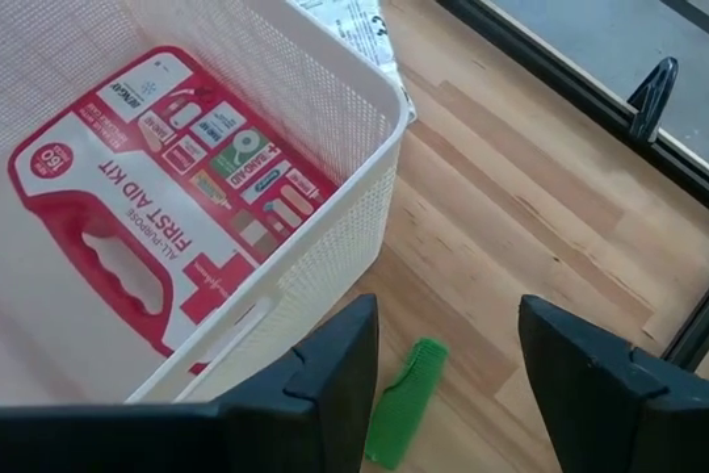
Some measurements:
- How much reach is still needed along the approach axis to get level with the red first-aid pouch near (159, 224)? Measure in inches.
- The forward distance from the fingertips along the tool axis to the red first-aid pouch near (159, 224) is 7.0 inches.
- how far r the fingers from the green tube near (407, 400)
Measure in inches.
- The distance from the fingertips to the green tube near (407, 400) is 9.8 inches.
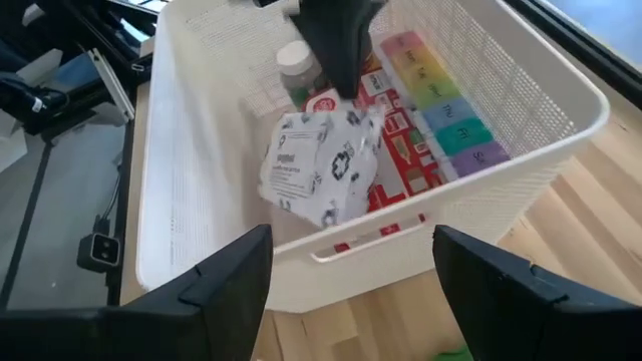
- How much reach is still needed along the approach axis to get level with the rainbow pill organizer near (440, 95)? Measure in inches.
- The forward distance from the fingertips along the tool axis to the rainbow pill organizer near (440, 95) is 10.1 inches.
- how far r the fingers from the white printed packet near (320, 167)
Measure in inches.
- The distance from the fingertips to the white printed packet near (320, 167) is 8.9 inches.
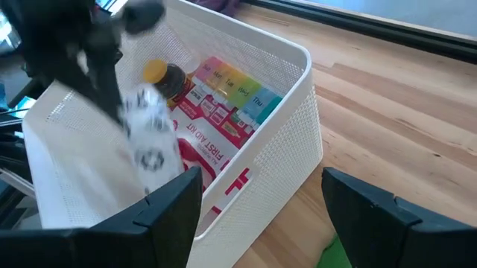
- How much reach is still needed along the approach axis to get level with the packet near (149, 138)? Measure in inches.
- The forward distance from the fingertips along the tool axis to the packet near (149, 138) is 5.5 inches.
